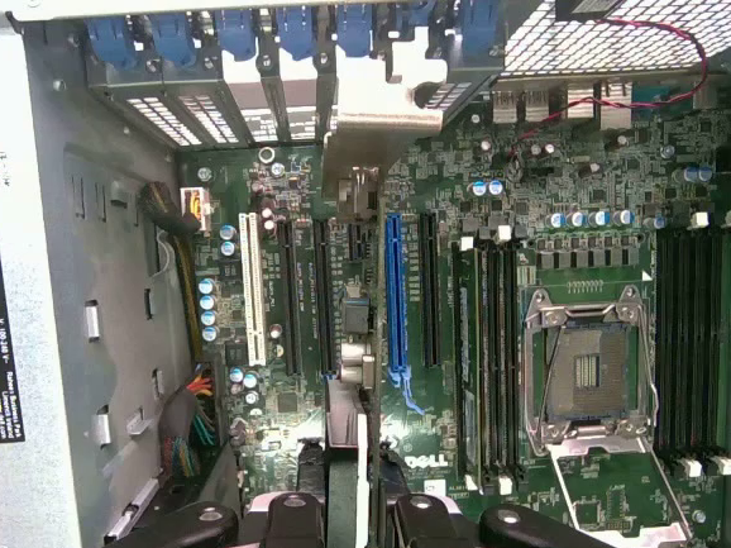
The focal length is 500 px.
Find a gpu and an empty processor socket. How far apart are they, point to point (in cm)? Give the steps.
Gpu: at (359, 463), depth ≈ 12.8 cm
Empty processor socket: at (589, 368), depth ≈ 30.7 cm
Difference across the image ≈ 15.6 cm
Depth difference = 30.7 - 12.8 = 17.9 cm
Total distance = sqrt(difference across the image^2 + depth difference^2) = sqrt(15.6^2 + 17.9^2) = 23.7 cm
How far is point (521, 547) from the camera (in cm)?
9.2
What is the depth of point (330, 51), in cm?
18.3
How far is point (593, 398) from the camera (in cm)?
30.9
